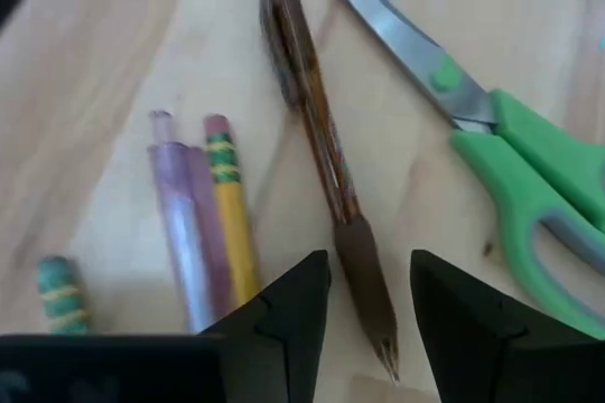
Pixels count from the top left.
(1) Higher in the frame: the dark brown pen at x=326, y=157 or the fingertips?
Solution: the dark brown pen at x=326, y=157
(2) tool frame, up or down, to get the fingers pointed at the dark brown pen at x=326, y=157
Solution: up
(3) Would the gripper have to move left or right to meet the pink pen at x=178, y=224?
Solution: left
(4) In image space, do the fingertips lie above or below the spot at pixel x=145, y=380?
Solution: above
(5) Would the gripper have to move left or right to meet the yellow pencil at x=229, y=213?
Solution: left
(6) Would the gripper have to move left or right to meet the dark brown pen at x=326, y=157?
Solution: left
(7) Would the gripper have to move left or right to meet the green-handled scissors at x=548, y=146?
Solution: right
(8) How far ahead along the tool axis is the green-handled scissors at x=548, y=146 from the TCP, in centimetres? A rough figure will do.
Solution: 2
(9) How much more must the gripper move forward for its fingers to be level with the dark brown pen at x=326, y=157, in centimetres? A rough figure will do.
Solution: 1
